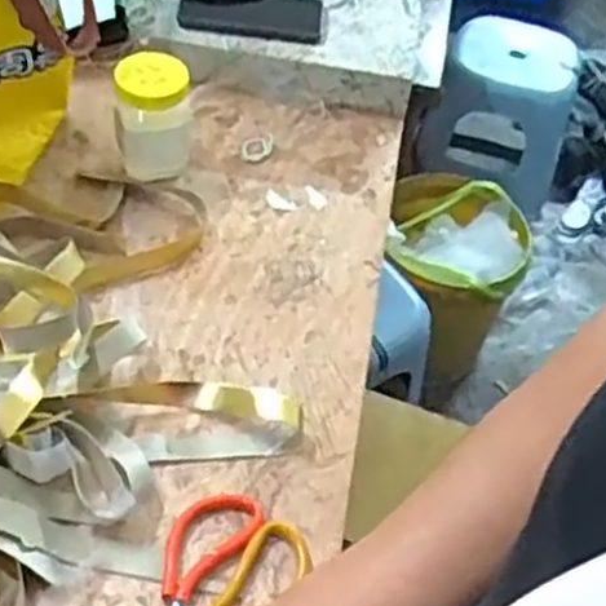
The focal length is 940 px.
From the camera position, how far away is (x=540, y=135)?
79.29 inches

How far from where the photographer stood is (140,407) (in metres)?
0.785

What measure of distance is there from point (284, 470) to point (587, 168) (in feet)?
5.090

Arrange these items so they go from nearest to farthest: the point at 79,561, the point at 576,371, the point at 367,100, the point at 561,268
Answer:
1. the point at 576,371
2. the point at 79,561
3. the point at 367,100
4. the point at 561,268

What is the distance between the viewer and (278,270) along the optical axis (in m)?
0.914

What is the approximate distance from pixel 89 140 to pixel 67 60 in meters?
0.112

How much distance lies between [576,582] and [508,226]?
146.4 cm

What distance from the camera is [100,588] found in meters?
0.679

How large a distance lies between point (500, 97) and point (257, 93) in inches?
40.49

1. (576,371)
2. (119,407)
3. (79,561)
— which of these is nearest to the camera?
(576,371)

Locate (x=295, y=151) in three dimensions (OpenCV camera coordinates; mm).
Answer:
(-10, -164, 1038)

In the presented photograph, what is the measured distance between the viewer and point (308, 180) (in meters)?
1.012

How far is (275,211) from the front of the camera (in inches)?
38.33

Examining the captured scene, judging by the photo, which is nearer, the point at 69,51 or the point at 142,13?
the point at 69,51

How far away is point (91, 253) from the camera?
886 millimetres

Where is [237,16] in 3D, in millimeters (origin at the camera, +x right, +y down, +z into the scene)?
(-78, -331, 1107)

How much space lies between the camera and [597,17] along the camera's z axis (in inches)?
101.75

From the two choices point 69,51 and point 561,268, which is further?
point 561,268

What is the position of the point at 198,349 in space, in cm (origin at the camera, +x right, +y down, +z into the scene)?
(-9.5, 4.2, 84.1)

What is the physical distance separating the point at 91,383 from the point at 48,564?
0.159m

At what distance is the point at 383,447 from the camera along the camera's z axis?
45.46 inches

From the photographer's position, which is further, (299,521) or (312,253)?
(312,253)

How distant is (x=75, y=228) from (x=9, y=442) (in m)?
0.258
